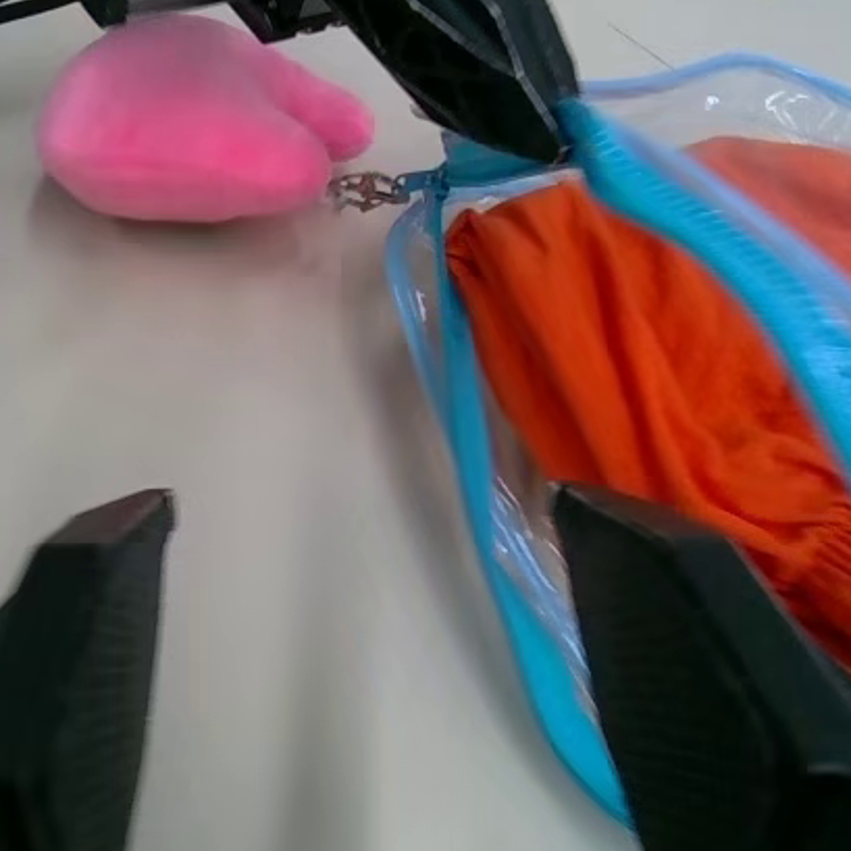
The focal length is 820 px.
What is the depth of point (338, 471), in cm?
22.3
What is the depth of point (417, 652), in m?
0.19
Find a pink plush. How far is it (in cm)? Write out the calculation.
Location: (184, 123)
Edge pixels: (67, 65), (313, 201)
Apparent span = √((313 − 67)² + (201 − 65)²) = 281 px
True span ≈ 8.0 cm
Distance from the camera = focal length × true span / apparent span = 820 × 8.0 / 281 = 23.3 cm
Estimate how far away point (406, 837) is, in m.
0.17
